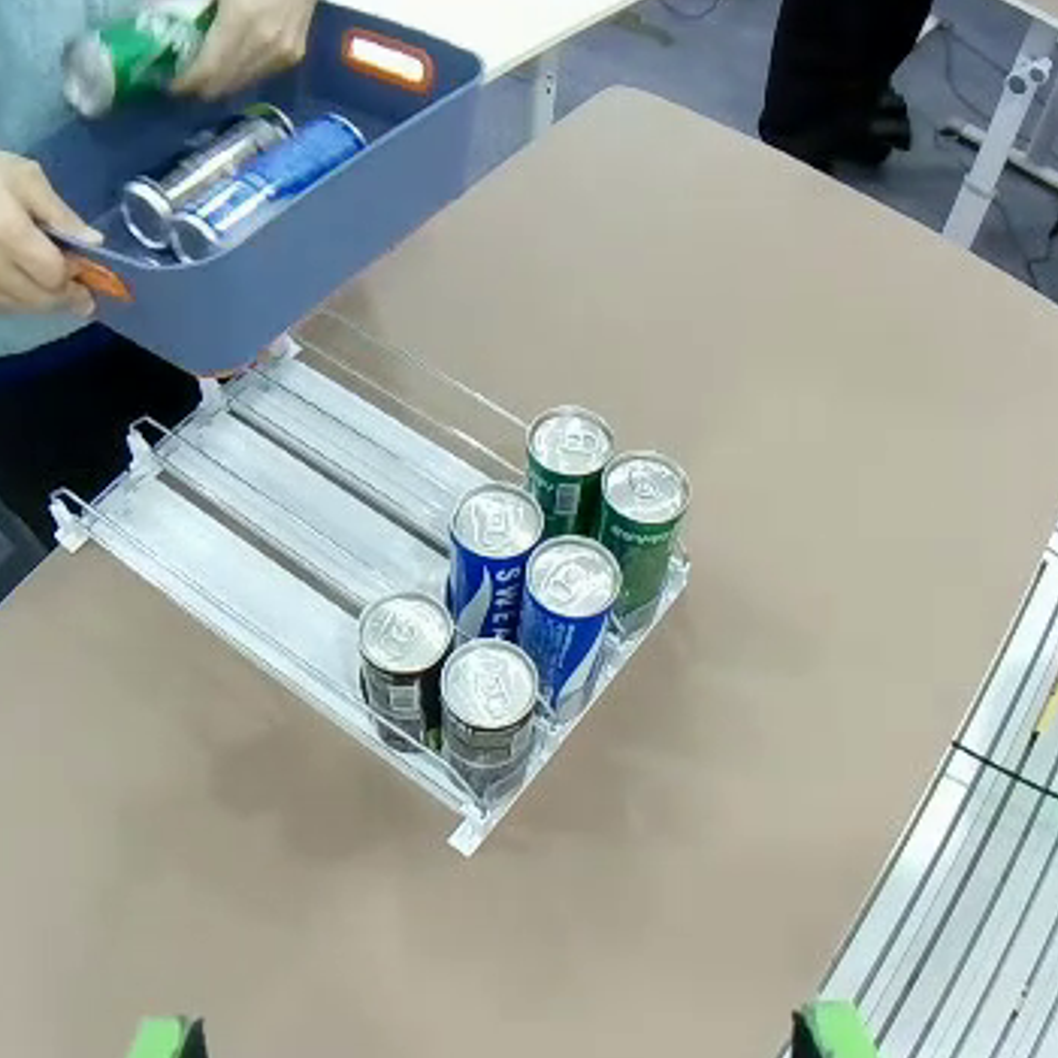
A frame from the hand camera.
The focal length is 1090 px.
| width (the blue lettered can located at [569, 575]) | 5 centimeters |
| the blue lettered can located at [569, 575] camera depth | 58 centimeters |
| depth to the blue Pocari Sweat can located at [327, 140] | 64 centimeters |
| the blue bin distance from viewpoint | 67 centimeters |
| the blue Pocari Sweat can located at [327, 140] / the blue bin located at [394, 80] distance | 8 centimeters |
